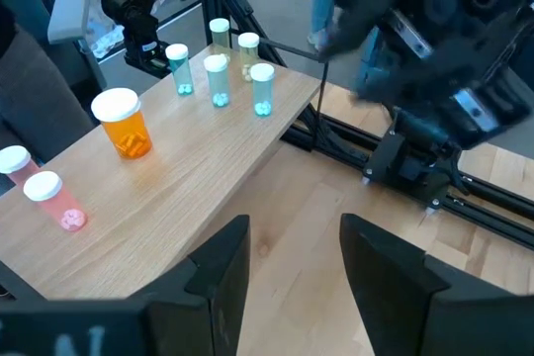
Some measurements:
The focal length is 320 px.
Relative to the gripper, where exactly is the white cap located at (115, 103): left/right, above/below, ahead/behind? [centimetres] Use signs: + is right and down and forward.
-17, -1, 23
